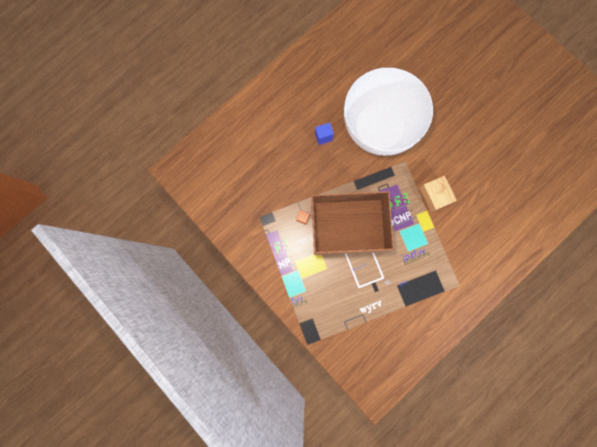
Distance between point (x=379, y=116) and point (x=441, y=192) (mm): 246
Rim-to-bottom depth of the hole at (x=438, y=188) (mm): 4
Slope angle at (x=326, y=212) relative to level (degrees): 0
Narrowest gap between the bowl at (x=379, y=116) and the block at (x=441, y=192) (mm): 93
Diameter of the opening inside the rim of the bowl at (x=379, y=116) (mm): 196
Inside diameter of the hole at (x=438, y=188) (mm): 27
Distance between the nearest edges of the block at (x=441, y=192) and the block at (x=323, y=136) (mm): 246
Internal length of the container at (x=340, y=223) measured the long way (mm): 168
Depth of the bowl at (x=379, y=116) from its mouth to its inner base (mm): 102
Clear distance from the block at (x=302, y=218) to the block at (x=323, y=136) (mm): 176
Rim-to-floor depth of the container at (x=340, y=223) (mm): 88
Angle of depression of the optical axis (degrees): 82
